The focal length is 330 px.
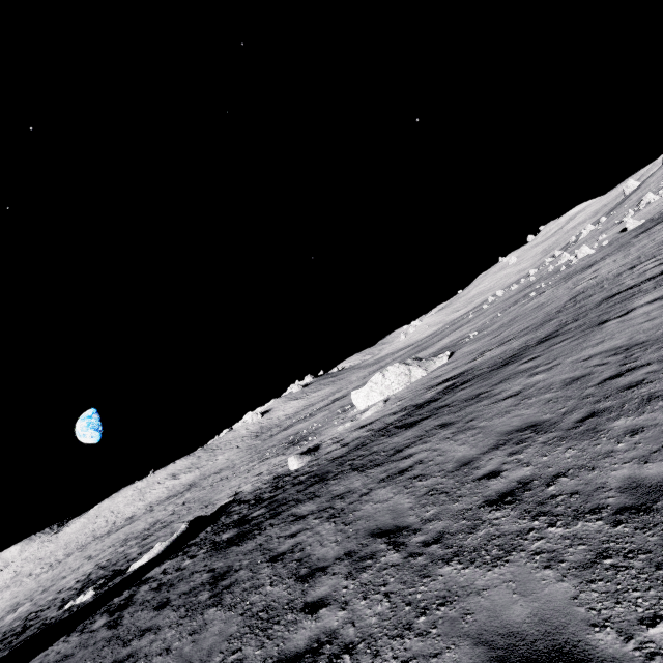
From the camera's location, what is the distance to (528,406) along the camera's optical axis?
30.1 feet

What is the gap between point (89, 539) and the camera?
56.2m

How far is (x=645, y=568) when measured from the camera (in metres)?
3.29

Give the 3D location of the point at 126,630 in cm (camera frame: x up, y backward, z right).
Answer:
(-806, -895, -552)

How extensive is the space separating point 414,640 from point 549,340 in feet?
49.2

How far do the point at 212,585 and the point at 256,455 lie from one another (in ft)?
121

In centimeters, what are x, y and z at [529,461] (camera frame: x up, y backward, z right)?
(-252, -643, 385)

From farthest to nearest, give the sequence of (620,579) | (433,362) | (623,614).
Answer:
(433,362) → (620,579) → (623,614)

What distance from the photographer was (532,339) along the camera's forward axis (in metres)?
17.6

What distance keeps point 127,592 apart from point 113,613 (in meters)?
2.16

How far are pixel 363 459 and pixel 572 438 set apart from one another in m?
8.38

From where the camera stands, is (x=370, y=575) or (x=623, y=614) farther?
(x=370, y=575)

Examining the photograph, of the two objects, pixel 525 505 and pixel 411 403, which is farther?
pixel 411 403

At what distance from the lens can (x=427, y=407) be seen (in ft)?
53.6

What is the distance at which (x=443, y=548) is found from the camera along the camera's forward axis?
5277mm

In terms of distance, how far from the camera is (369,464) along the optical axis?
478 inches

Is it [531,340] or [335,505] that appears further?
[531,340]

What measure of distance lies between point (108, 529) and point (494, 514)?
2785 inches

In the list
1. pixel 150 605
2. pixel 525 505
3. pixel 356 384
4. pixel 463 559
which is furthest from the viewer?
pixel 356 384

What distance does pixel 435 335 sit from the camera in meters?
72.8

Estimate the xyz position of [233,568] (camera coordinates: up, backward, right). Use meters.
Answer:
(-6.69, -9.37, -2.77)

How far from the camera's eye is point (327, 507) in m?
10.1

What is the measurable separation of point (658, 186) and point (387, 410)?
228 feet
